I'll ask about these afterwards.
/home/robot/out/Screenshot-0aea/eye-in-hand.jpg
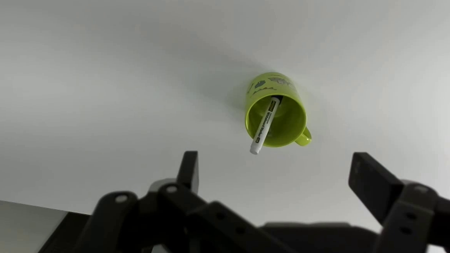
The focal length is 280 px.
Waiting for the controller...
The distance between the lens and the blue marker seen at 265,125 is 41 cm.
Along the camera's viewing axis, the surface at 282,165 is 54 cm out.
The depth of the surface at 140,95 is 49 cm.
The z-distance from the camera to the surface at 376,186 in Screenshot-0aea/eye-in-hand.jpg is 13 cm.
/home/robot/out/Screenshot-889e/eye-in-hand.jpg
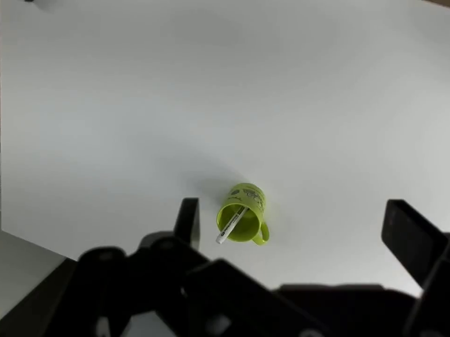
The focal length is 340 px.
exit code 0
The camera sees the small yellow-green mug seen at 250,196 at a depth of 67 cm.
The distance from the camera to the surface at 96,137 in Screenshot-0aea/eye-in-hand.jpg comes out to 54 cm.
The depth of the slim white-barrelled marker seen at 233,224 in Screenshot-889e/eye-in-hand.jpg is 66 cm.
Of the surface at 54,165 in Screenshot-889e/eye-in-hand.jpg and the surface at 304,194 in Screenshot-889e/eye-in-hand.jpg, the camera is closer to the surface at 304,194 in Screenshot-889e/eye-in-hand.jpg.
